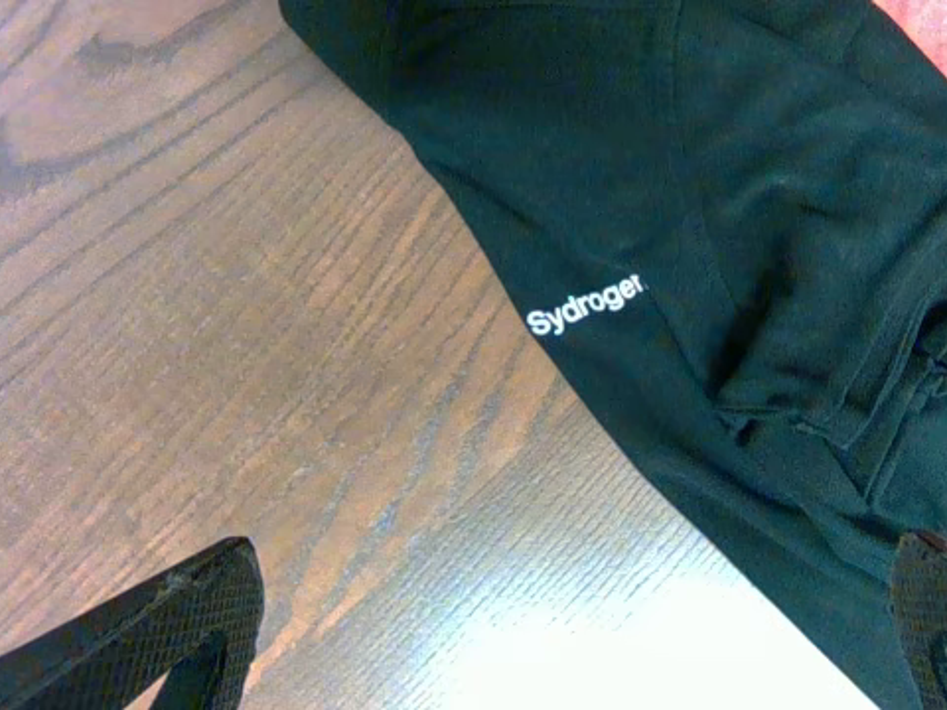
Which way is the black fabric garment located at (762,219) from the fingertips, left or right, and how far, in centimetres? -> Right by 8.8 cm.
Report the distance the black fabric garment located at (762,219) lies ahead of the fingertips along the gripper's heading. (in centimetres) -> Approx. 22.4 cm.
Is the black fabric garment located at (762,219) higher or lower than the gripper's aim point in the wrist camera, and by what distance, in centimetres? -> Up by 0.4 cm.
